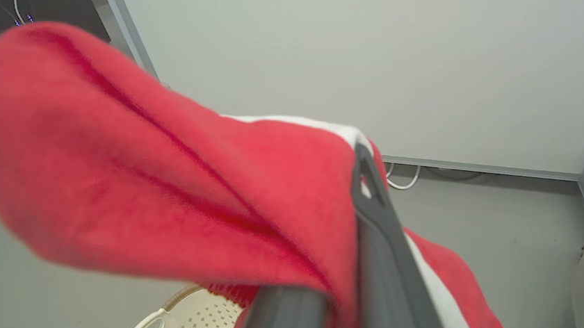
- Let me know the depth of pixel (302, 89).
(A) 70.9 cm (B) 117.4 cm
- A
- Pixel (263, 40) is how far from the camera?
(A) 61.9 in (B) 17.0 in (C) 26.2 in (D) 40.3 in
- C
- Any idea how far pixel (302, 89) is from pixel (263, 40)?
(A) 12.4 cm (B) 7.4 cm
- A
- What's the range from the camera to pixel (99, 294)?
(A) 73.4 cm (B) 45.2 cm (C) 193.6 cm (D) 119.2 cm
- A
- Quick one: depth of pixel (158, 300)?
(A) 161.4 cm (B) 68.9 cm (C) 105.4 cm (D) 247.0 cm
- B
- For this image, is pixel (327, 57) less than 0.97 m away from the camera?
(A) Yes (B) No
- A
